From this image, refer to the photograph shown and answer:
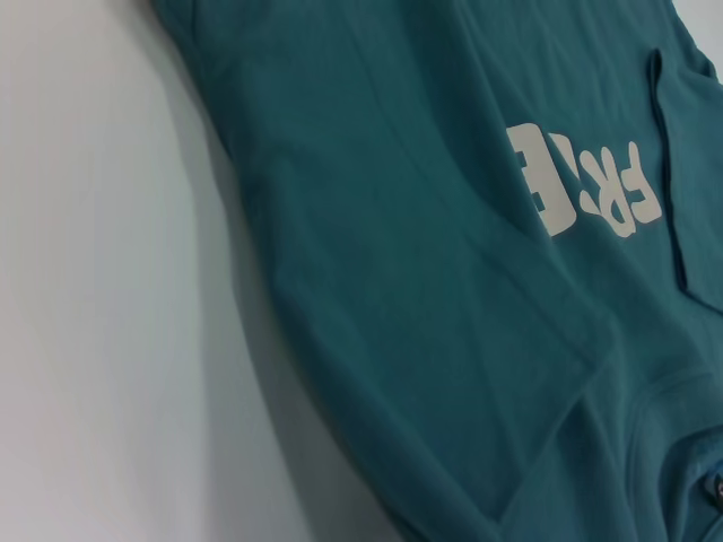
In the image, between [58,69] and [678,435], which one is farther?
[678,435]

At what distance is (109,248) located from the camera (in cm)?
16.9

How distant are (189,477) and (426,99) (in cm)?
15.9

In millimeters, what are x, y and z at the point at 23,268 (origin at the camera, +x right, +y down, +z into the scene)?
(-73, -2, 154)

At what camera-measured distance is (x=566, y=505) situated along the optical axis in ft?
0.697

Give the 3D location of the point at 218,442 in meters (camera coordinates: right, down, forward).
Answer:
(-0.033, 0.041, 0.169)

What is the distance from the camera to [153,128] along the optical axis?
190 mm

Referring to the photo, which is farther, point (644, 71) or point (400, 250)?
point (644, 71)

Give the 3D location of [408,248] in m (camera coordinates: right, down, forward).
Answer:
(0.017, -0.008, 0.211)

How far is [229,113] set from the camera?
7.76 inches

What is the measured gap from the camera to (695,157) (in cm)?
43.8

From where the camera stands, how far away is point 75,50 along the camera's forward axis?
0.185m

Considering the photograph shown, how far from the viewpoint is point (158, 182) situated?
0.605ft

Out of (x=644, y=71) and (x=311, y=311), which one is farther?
(x=644, y=71)

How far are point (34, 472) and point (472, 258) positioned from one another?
0.469 ft

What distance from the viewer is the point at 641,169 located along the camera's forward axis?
0.384 metres

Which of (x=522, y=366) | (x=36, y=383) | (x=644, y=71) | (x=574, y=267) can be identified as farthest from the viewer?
(x=644, y=71)

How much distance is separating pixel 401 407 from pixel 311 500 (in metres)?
0.034

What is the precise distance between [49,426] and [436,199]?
137 mm

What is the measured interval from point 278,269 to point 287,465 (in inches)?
2.01

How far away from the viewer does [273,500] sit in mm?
173

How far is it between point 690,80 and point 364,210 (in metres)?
0.373

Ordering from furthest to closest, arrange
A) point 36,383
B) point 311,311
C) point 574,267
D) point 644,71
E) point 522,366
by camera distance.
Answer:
point 644,71, point 574,267, point 522,366, point 311,311, point 36,383
